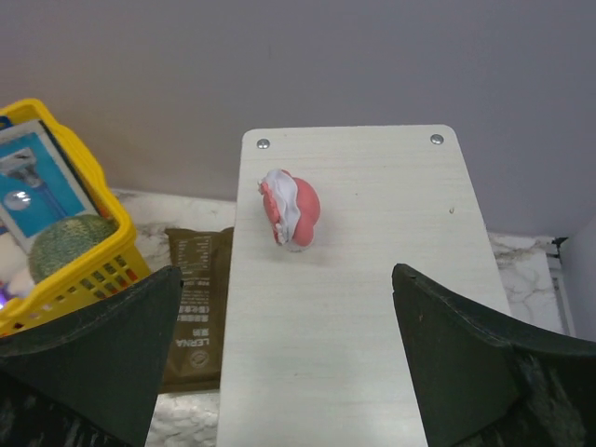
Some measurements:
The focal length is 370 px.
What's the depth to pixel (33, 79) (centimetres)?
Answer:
53.7 centimetres
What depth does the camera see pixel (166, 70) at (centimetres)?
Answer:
49.1 centimetres
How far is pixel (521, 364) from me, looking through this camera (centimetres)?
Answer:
6.2 centimetres
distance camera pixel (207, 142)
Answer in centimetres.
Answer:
60.1 centimetres
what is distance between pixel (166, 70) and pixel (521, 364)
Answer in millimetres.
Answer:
535 millimetres
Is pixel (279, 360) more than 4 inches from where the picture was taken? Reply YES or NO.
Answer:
YES
